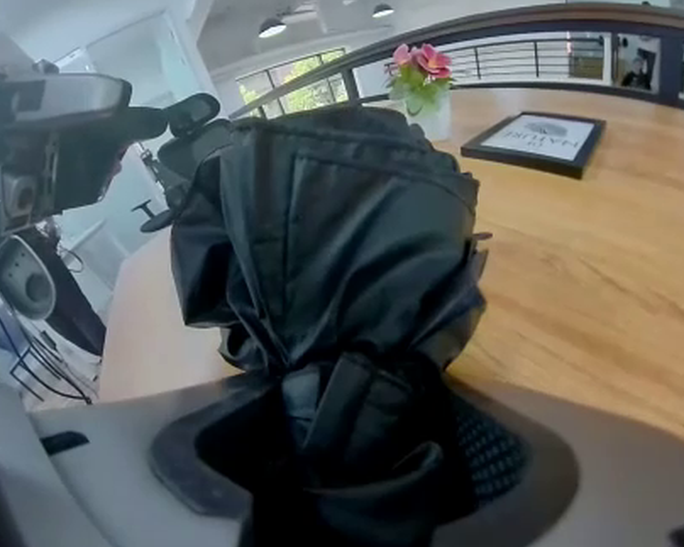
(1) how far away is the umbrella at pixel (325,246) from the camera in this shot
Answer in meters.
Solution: ~0.080 meters
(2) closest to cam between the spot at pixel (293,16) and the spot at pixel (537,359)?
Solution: the spot at pixel (537,359)
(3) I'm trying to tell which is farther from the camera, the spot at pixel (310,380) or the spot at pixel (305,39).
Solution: the spot at pixel (305,39)
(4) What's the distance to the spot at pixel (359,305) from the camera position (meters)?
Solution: ~0.084 meters
